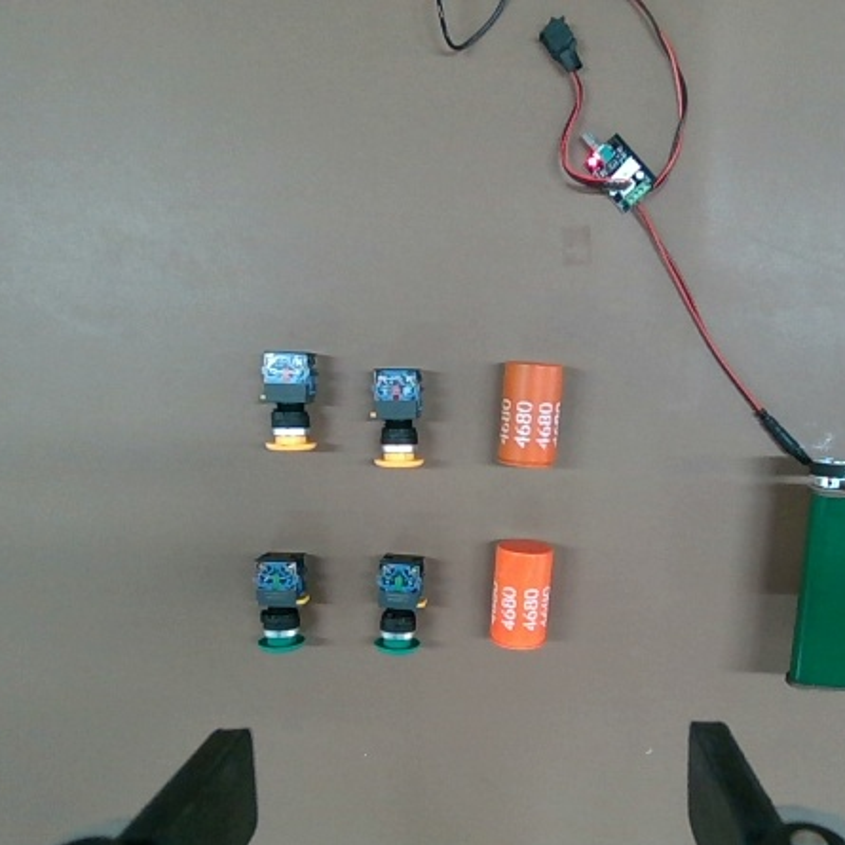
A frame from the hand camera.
What is the fingertip distance to the orange cylinder at pixel (523, 561)? Give it in inches.
16 inches

